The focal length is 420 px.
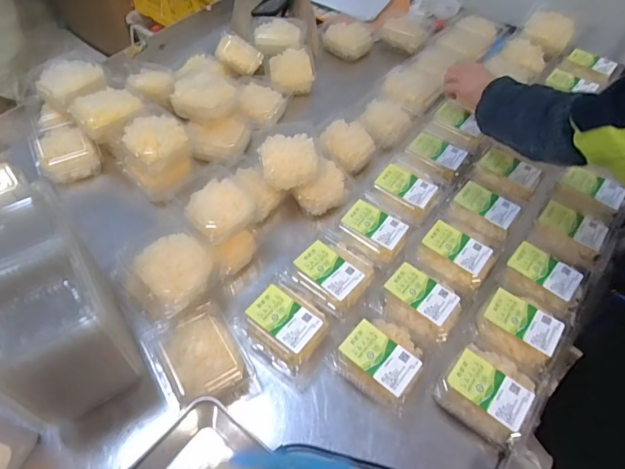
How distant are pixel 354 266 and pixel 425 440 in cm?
26.3

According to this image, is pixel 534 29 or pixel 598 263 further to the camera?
pixel 534 29

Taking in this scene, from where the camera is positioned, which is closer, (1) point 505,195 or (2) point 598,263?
(2) point 598,263

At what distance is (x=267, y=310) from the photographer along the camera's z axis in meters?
0.608

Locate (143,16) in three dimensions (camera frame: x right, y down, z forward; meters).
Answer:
(-0.660, -0.853, 1.642)

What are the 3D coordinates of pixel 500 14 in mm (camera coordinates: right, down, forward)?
(536, -625, 1193)

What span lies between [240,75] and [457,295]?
0.681m

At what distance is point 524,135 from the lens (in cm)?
63.3

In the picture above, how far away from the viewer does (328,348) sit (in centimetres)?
64.4

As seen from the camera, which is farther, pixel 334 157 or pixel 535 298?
pixel 334 157

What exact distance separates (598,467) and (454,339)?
0.571 metres

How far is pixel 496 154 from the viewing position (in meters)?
0.787

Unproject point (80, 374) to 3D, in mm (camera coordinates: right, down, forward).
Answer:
(-275, 166, 498)

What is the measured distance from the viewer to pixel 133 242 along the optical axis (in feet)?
2.781

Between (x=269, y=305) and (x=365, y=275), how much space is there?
160 mm

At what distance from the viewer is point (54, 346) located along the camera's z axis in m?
0.451

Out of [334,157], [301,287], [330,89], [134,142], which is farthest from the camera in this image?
[330,89]

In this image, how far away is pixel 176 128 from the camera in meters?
0.745

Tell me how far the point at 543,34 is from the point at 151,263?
1.058m

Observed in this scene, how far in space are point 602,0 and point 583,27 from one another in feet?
0.247

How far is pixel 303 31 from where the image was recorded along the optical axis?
1.044 m

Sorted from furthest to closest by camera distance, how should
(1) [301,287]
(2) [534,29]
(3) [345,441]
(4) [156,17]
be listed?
1. (4) [156,17]
2. (2) [534,29]
3. (1) [301,287]
4. (3) [345,441]

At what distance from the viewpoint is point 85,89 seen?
82.0 cm
